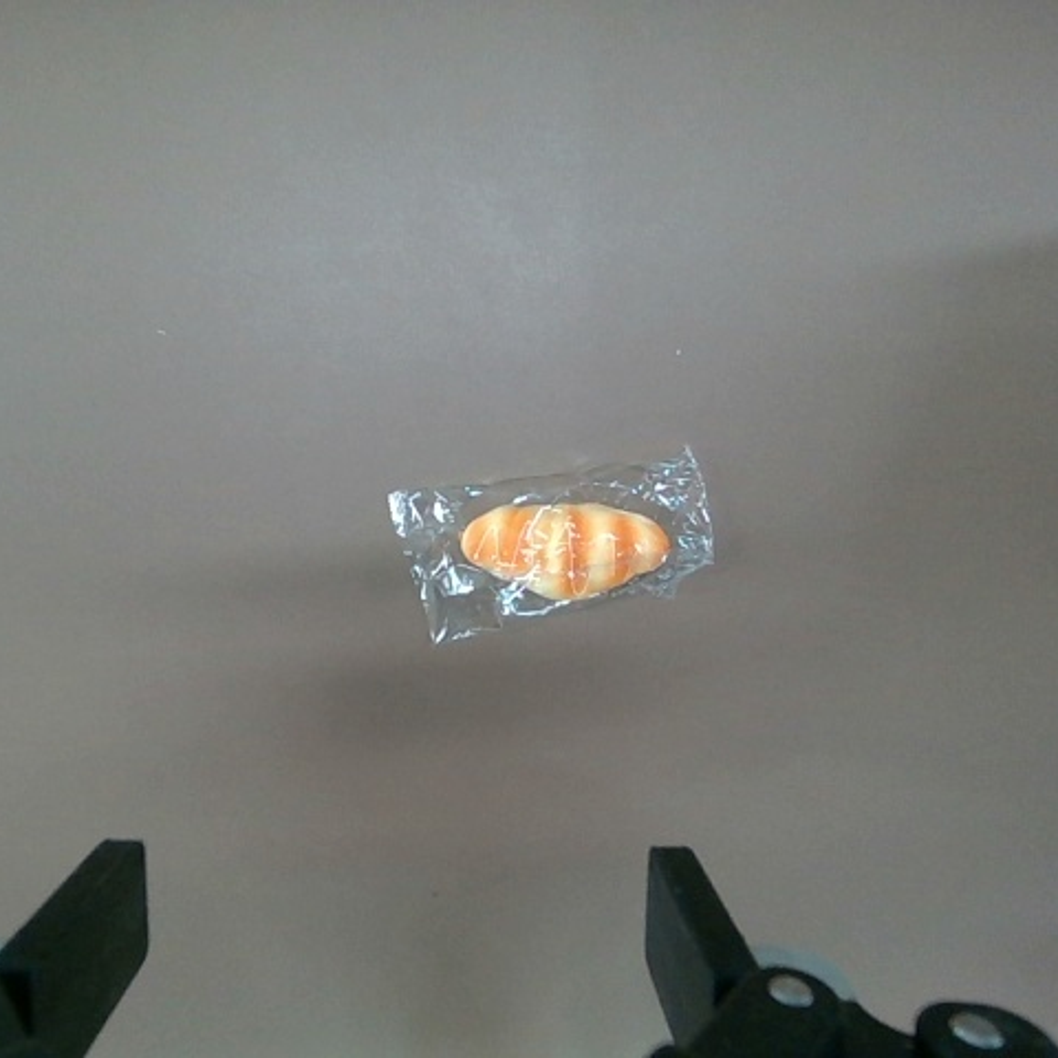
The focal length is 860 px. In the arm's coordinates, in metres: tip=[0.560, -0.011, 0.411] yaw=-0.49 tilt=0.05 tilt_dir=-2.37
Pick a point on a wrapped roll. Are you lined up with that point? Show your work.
Wrapped roll: pixel (558, 545)
Going straight down, the gripper lands at: (442, 484)
Offset right in the picture ~ 0.076 m
Offset up in the picture ~ -0.038 m
Picture right, in the arm's axes = (cos(yaw), sin(yaw)) = (cos(-0.49), sin(-0.49)) = (0.882, -0.471)
Picture up, in the arm's axes = (-sin(yaw), cos(yaw)) = (0.471, 0.882)
Move = offset right * picture right + offset up * picture up = 0.076 * (0.882, -0.471) + (-0.038) * (0.471, 0.882) = (0.049, -0.069) m
Target = tip + move = (0.560, -0.011) + (0.049, -0.069) = (0.609, -0.080) m
Distance to move = sqrt(0.049**2 + (-0.069)**2) = 0.085 m
Lined up (within 0.02 m)? 0.085 >= 0.02, so no
